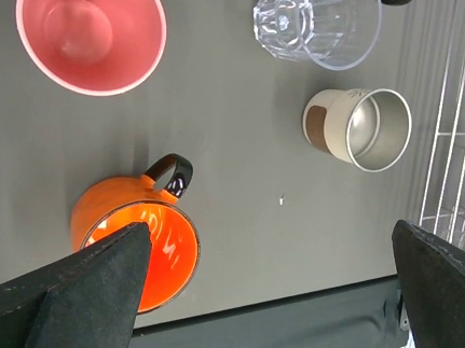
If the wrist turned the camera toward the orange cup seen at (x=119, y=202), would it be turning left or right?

Left

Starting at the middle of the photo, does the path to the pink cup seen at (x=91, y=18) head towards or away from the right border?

Away from

